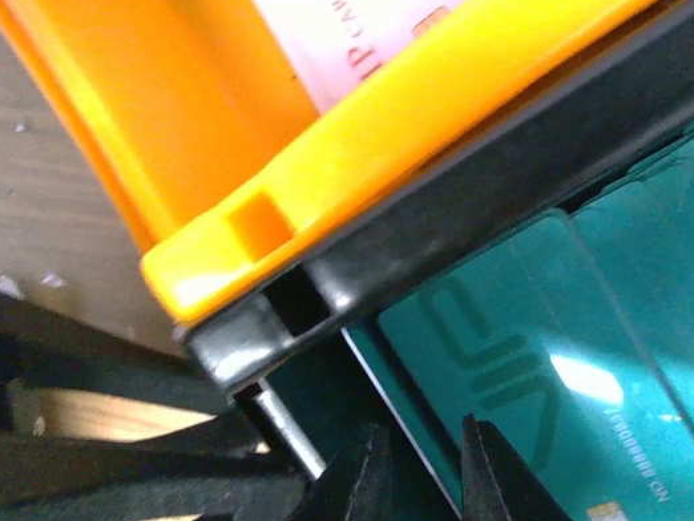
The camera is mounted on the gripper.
Reading this image like a line of English text, which would you reach first, the white credit card at <343, 11> or the teal credit card at <650, 339>?
the white credit card
Would the teal credit card at <650, 339> have a smaller row number than the white credit card at <343, 11> in an image array where row 0 is the top?
no
Sweeping the gripper from the image's left edge toward its right edge, which object does it meet first, the teal credit card at <650, 339> or the white credit card at <343, 11>?
the white credit card
